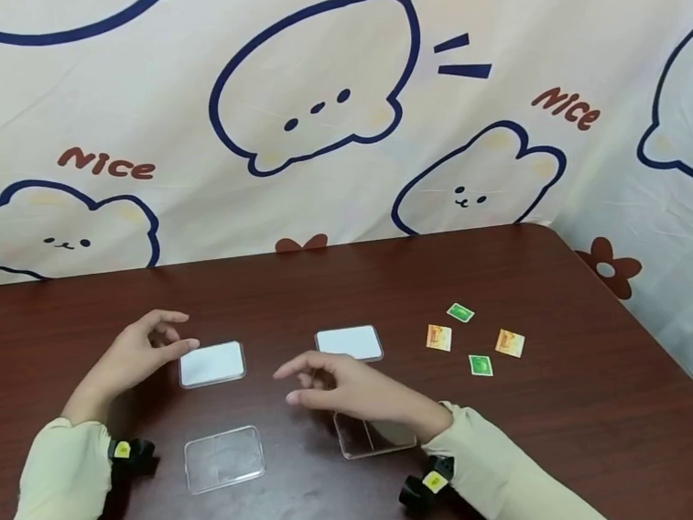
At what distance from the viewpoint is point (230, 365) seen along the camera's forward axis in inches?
21.51

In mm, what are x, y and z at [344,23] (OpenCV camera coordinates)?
(-2, -278, 456)

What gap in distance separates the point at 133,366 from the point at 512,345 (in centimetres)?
46.2

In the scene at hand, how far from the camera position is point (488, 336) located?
609 millimetres

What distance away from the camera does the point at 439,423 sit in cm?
40.8

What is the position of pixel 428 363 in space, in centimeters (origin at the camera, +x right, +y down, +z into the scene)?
(10.2, 14.5, 57.3)

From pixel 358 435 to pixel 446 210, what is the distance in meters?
0.408

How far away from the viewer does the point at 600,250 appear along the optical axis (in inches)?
28.88

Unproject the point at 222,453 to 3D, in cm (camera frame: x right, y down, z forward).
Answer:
(-13.4, 23.2, 46.8)

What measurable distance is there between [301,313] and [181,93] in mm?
349

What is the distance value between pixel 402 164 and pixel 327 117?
13.5 cm

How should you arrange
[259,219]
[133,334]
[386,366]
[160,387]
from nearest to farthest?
[133,334], [160,387], [386,366], [259,219]

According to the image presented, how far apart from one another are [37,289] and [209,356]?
318mm

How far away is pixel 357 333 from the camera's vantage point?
590mm

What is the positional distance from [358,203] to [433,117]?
16.9cm

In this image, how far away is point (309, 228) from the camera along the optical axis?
2.262 feet

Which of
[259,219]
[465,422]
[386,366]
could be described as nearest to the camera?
[465,422]

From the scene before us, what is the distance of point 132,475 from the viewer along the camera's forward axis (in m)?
0.440

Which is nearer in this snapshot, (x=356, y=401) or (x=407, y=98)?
(x=356, y=401)

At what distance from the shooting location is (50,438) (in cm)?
37.2

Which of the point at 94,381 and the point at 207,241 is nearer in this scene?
the point at 94,381

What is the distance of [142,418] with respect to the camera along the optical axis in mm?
486
